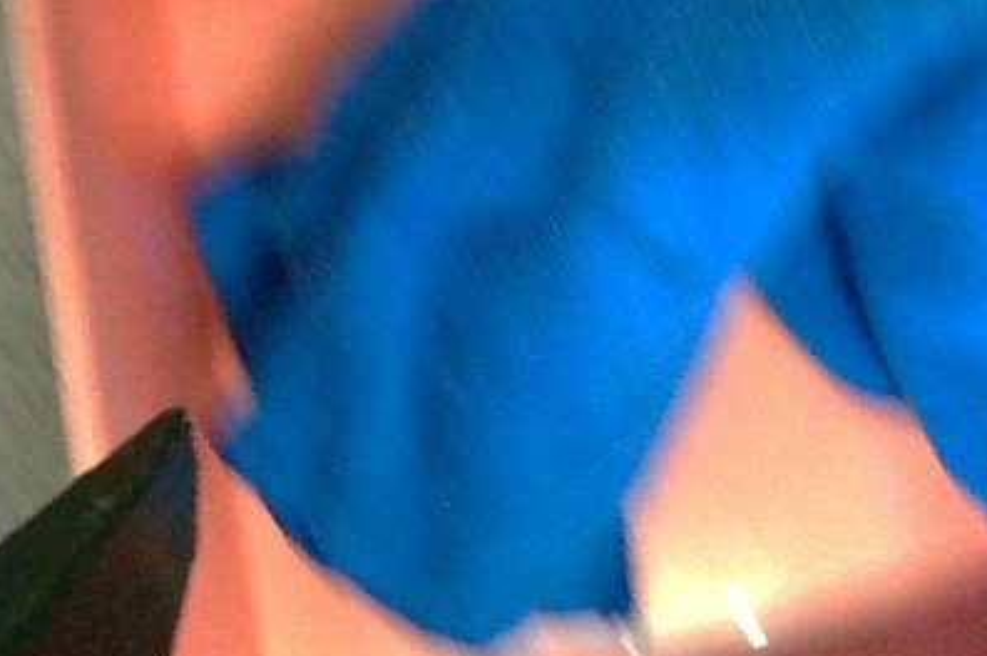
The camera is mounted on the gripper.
In the gripper's forward direction, the gap from the tips to the bin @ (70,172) measures 3.7 in.
Taken left-right from the claw, the bin is located 3.5 in left.
Straight-line range from the fingertips to the towel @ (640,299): 4.5 in.
